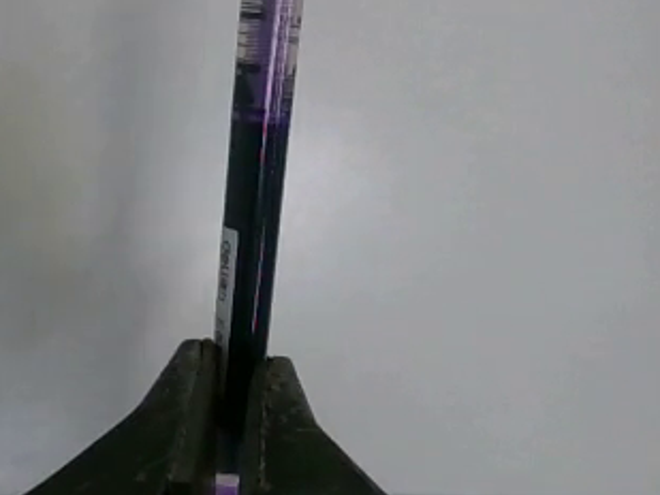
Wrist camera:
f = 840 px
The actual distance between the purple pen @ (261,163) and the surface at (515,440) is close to 20.4 cm.
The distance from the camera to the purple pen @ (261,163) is 13.5 cm.
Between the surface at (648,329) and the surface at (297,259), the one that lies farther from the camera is the surface at (648,329).
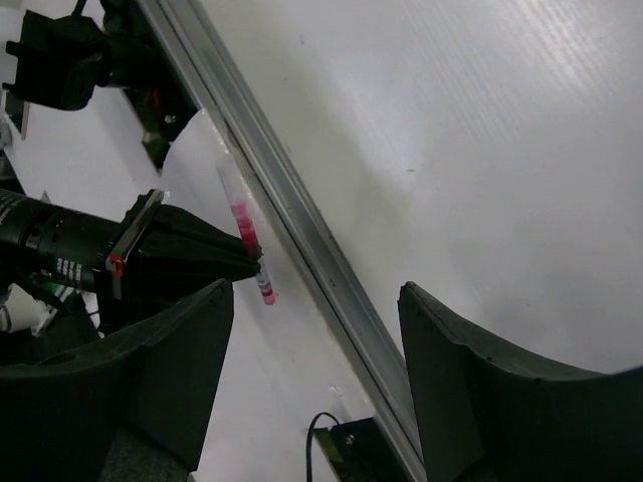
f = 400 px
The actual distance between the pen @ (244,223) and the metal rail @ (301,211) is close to 17.4 cm.
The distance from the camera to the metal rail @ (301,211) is 42.3 cm.
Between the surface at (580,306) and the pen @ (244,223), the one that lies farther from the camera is the surface at (580,306).
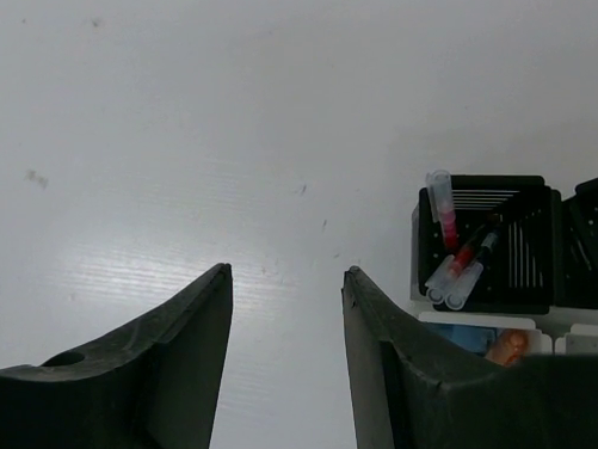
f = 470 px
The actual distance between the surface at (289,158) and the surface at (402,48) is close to 14.5 cm.
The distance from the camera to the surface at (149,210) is 43.2 cm.
